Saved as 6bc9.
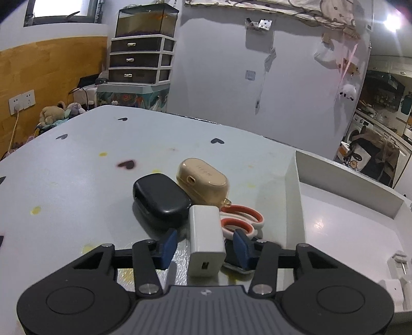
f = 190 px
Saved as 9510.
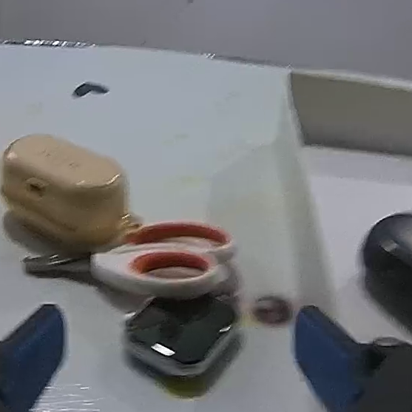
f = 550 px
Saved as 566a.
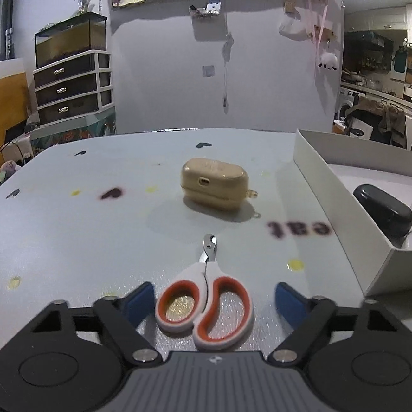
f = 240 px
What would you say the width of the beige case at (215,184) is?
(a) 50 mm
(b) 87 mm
(a) 50 mm
